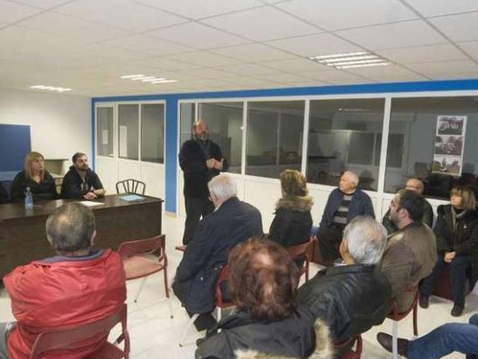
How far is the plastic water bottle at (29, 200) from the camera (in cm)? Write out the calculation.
Endpoints: (29, 186), (28, 210)
Physical span ≈ 24.3 cm
Span in pixels = sqrt((29 - 28)^2 + (210 - 186)^2) = 24 px
Focal length ≈ 390 px
Distance from the camera = focal length * physical span / span in pixels = 390 * 24.3 / 24 = 394.9 cm
